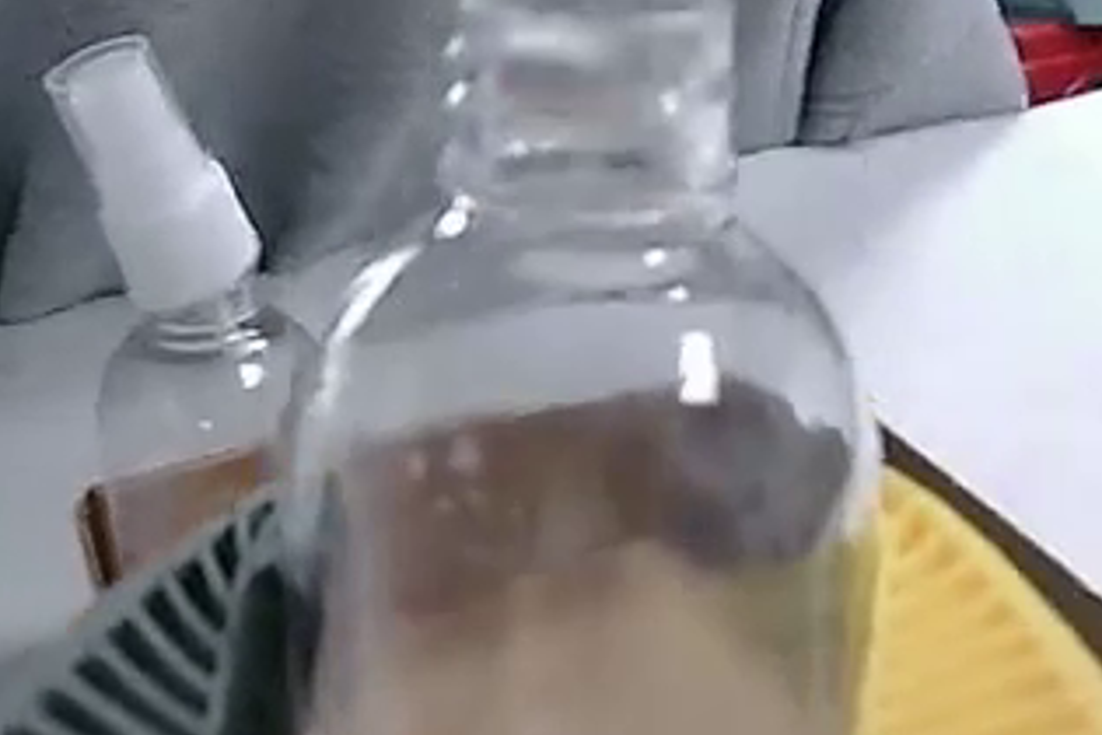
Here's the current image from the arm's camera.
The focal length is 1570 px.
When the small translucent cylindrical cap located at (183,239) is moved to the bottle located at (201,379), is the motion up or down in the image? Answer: Down.
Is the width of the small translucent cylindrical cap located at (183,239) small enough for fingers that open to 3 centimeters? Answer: Yes.
